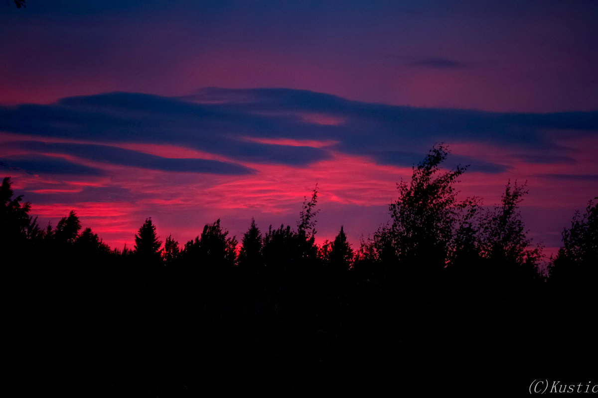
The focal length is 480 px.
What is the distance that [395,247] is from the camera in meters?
33.4

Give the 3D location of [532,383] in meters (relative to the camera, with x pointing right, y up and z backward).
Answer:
(6.24, -4.93, -12.92)

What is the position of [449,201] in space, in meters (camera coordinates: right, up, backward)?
(10.58, -0.19, -34.12)

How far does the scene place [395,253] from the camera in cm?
3122

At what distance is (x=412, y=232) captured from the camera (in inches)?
1309

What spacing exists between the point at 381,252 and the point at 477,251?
38.9 feet

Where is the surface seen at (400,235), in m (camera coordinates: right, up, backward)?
(7.04, -2.49, -33.47)

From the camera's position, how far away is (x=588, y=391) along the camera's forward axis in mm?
12477

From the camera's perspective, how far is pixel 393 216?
113 ft

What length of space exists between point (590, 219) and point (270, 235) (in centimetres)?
4858

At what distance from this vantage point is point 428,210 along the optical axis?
33812mm

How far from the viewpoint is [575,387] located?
12711 millimetres

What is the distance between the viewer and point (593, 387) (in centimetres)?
1256

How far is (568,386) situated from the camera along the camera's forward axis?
12.8 m

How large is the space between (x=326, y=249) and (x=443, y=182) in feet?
76.2
